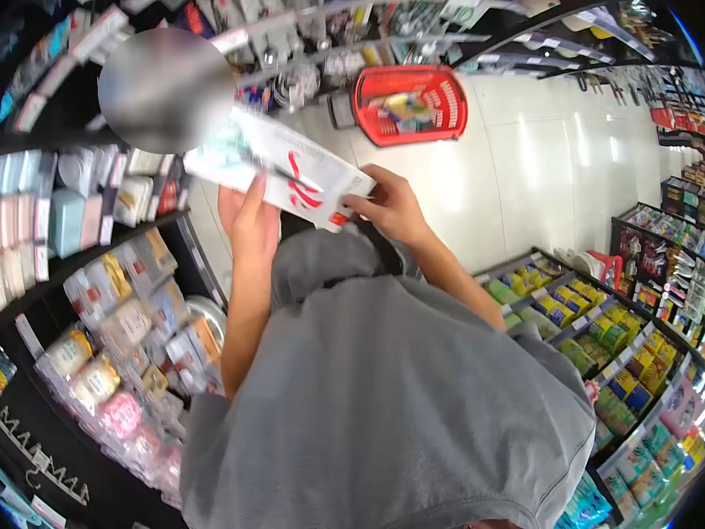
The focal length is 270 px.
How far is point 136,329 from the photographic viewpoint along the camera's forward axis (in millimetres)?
691

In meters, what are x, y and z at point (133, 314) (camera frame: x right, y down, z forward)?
(-0.751, 0.174, 0.691)

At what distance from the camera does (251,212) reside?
278mm

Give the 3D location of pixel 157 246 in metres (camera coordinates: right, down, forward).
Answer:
(-0.845, -0.081, 0.956)

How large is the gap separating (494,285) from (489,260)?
22.6 cm

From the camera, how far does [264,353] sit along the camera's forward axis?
26.3 cm

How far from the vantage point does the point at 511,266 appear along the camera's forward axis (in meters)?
1.480

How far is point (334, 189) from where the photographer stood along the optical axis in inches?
13.00

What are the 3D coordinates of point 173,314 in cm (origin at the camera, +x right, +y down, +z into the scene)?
(-75.8, 21.3, 95.0)

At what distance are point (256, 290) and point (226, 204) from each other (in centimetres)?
11.1

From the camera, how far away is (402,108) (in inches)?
42.20

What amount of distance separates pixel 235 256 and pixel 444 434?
29.1cm

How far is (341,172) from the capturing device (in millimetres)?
316

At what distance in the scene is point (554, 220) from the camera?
1.699 metres

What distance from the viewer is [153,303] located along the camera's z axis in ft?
2.748
